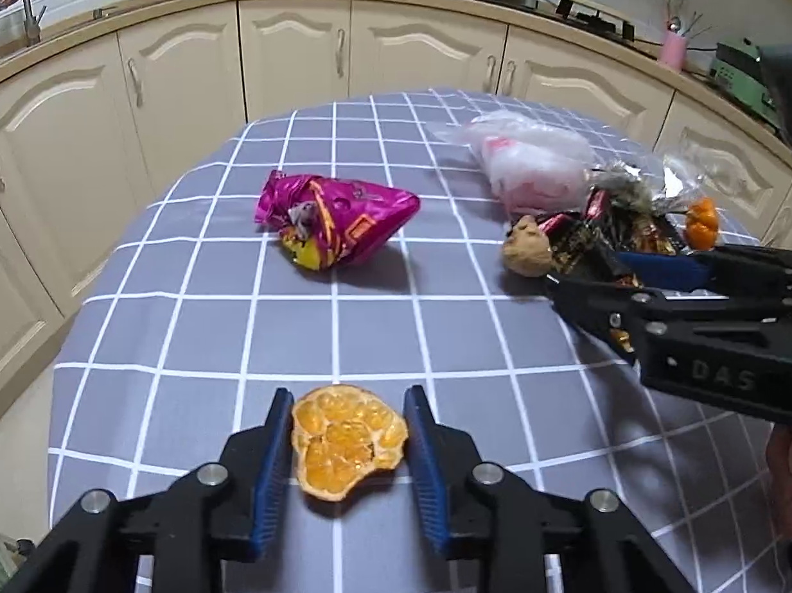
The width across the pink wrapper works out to 1.5 inches.
